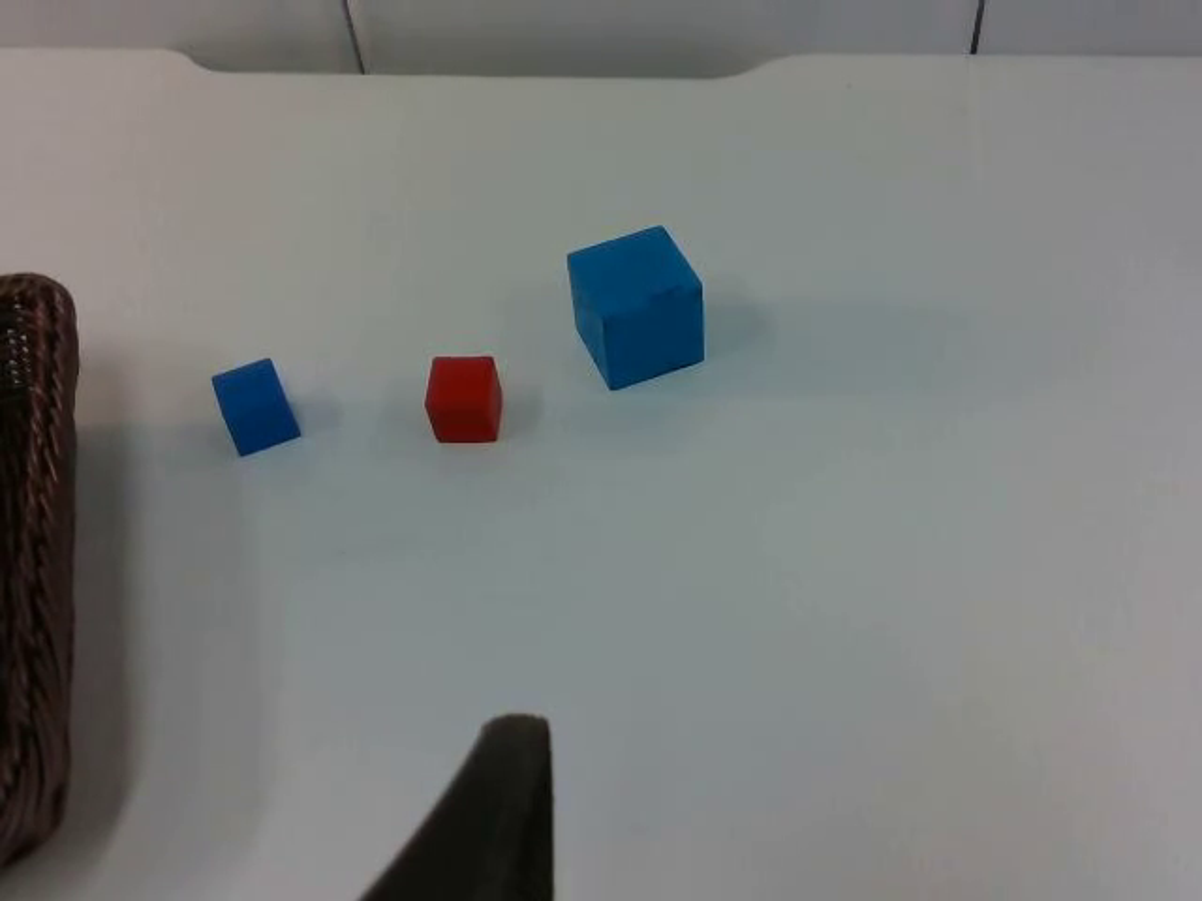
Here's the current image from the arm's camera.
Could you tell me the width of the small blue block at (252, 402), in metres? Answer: Just about 0.029 meters.
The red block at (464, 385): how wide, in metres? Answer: I'd estimate 0.034 meters.
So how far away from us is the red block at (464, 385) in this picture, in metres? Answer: Around 0.517 meters.
